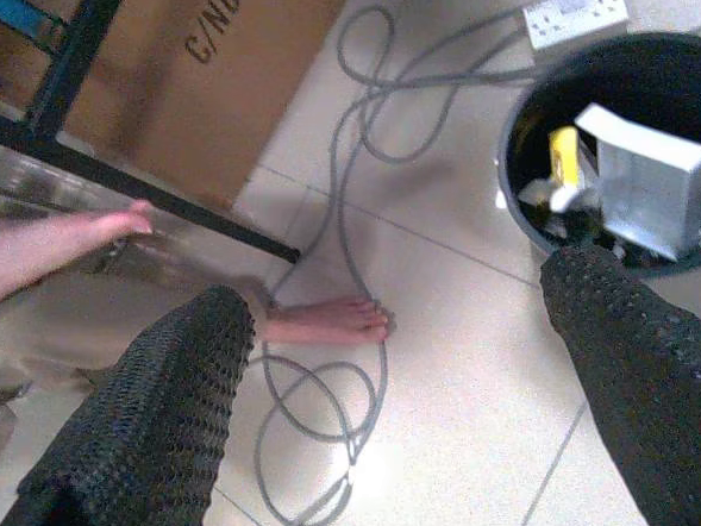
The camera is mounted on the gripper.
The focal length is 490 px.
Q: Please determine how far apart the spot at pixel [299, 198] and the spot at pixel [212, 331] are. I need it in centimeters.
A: approximately 80.5 cm
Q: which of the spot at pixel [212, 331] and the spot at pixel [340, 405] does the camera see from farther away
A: the spot at pixel [340, 405]
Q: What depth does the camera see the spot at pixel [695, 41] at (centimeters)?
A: approximately 44.8 cm
